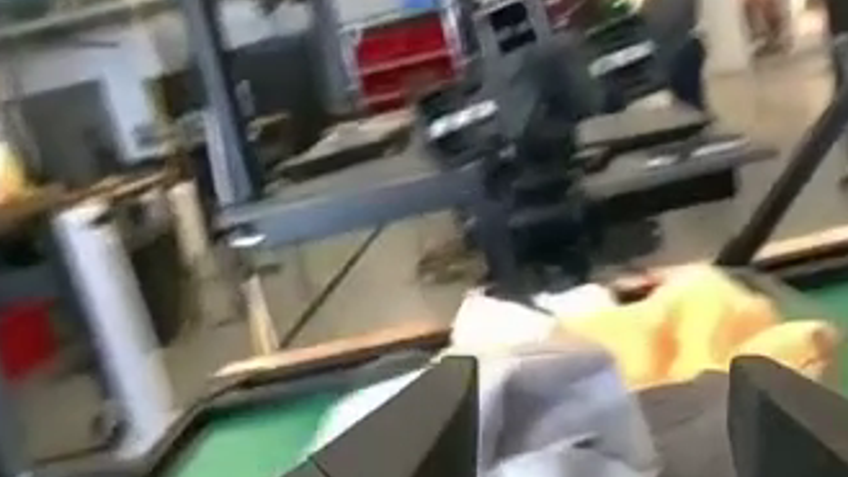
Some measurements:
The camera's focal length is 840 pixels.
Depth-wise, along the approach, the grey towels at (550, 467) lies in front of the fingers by 107 millimetres.
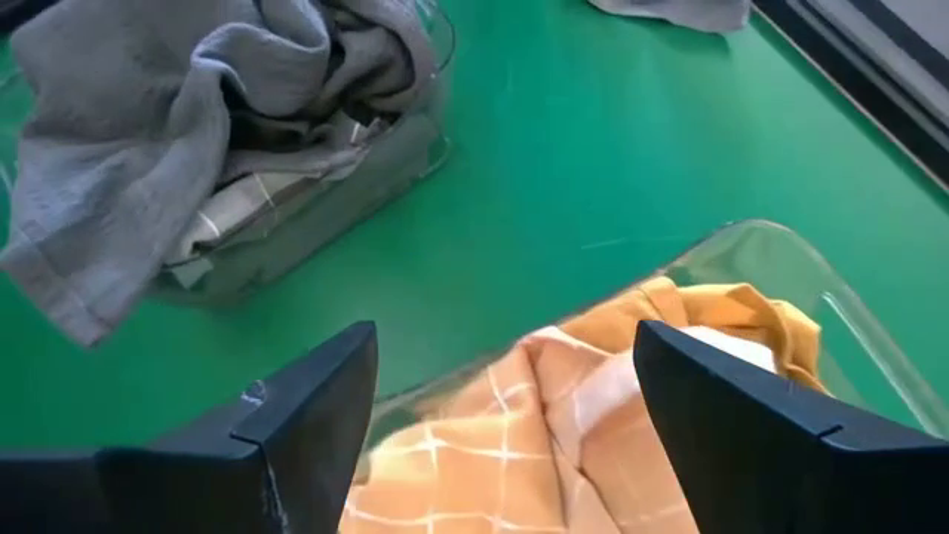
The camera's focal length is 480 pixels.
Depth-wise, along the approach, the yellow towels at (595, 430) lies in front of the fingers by 68 millimetres.
